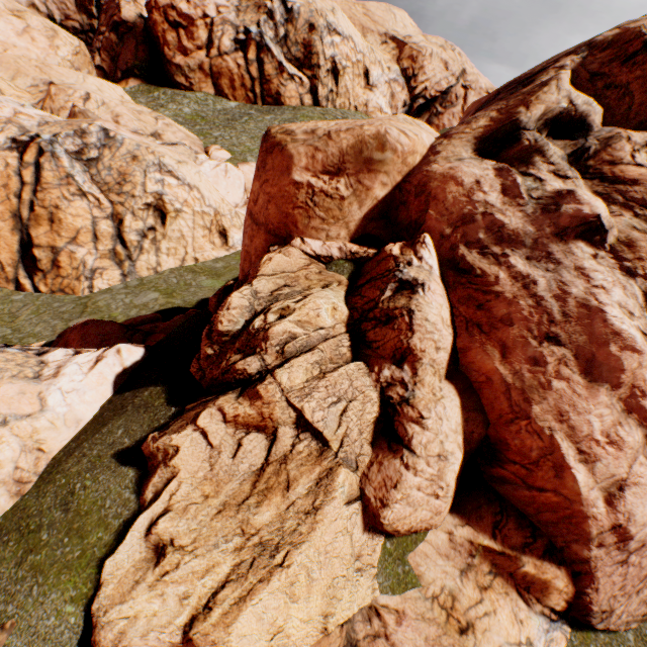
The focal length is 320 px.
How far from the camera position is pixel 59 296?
16.9 meters

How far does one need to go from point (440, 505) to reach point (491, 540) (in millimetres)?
976

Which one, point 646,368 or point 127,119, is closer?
point 646,368

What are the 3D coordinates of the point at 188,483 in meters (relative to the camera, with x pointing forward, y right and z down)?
(5.37, -2.24, 2.66)

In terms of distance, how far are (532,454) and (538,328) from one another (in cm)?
213

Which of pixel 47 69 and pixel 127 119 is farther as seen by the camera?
pixel 47 69

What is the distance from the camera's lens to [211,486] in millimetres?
5418

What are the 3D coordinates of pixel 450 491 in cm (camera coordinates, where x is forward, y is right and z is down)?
(555, 218, 289)

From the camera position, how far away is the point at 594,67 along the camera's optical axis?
7.62 meters

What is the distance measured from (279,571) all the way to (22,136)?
23.2m

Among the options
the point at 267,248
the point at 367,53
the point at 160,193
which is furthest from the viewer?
the point at 367,53

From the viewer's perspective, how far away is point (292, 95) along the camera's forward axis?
50500 millimetres

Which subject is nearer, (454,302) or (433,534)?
(433,534)

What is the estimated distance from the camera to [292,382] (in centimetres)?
569

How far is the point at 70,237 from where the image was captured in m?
16.9

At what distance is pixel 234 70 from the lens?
48156 mm

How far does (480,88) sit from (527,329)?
81703 millimetres

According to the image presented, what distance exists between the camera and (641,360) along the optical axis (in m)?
4.99

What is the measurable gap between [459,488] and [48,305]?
19.6 m

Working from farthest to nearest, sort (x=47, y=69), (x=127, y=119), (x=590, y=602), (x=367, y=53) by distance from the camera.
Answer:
(x=367, y=53) → (x=47, y=69) → (x=127, y=119) → (x=590, y=602)

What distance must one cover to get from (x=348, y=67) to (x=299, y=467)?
65.3 m

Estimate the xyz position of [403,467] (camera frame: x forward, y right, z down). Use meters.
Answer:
(5.41, 1.34, 2.41)

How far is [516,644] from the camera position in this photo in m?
4.77
